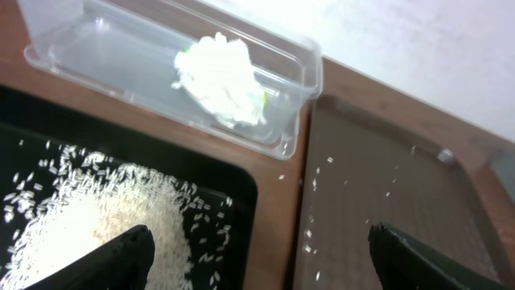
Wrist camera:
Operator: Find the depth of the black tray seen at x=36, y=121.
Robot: approximately 0.232 m
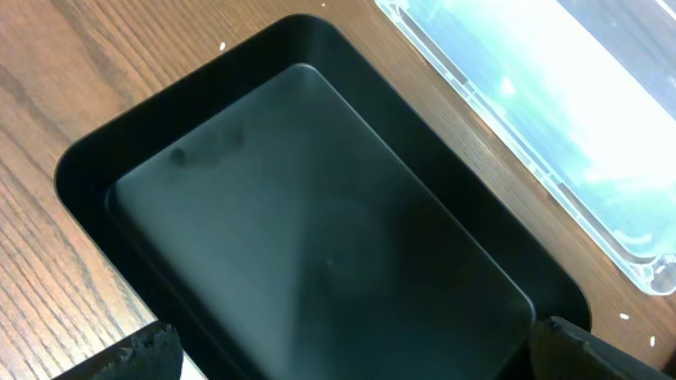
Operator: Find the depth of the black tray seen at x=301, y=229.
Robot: approximately 0.258 m
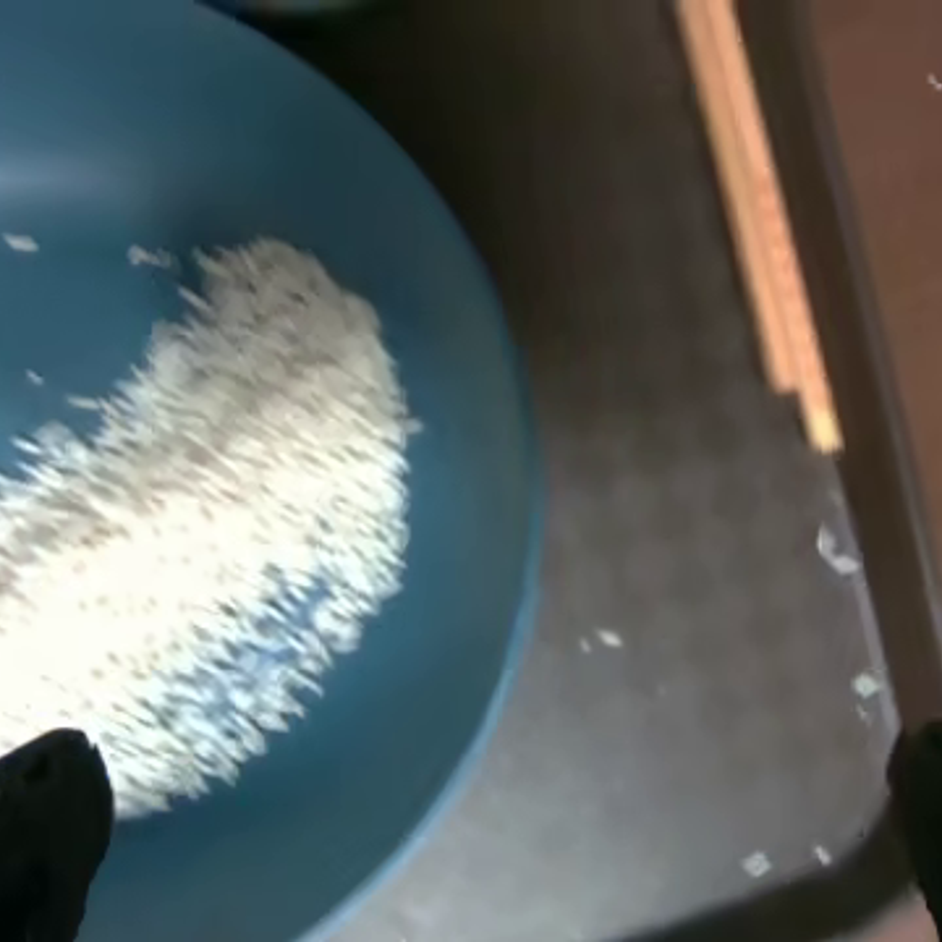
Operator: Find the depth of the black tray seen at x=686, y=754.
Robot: approximately 0.224 m
